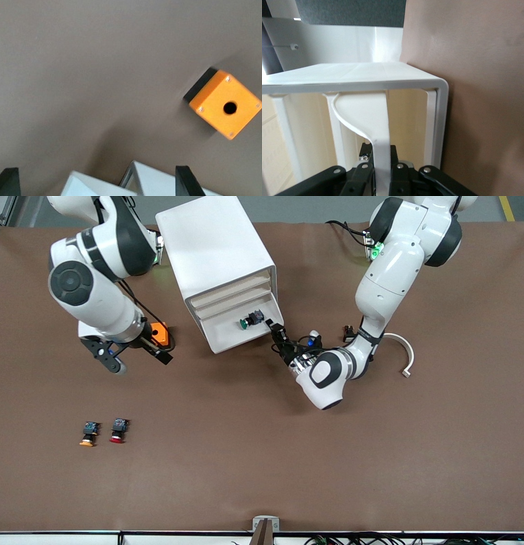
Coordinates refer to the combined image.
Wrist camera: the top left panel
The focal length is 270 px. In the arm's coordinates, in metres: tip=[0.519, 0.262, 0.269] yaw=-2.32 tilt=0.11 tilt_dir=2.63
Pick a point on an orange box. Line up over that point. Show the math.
Orange box: pixel (226, 105)
Going straight down, the gripper lands at: (101, 75)
Offset right in the image ≈ 0.186 m
Offset up in the image ≈ -0.039 m
Image right, in the arm's axes = (cos(yaw), sin(yaw)) = (cos(-2.32), sin(-2.32)) = (-0.681, -0.732)
Image up, in the arm's axes = (-sin(yaw), cos(yaw)) = (0.732, -0.681)
Move = offset right × image right + offset up × image up = 0.186 × (-0.681, -0.732) + (-0.039) × (0.732, -0.681) = (-0.155, -0.110) m
New position = tip + move = (0.519, 0.262) + (-0.155, -0.110) = (0.364, 0.152) m
Length of the move = √((-0.155)² + (-0.110)²) = 0.190 m
Lined up before the move (within 0.02 m)? 0.190 ≥ 0.02, so no
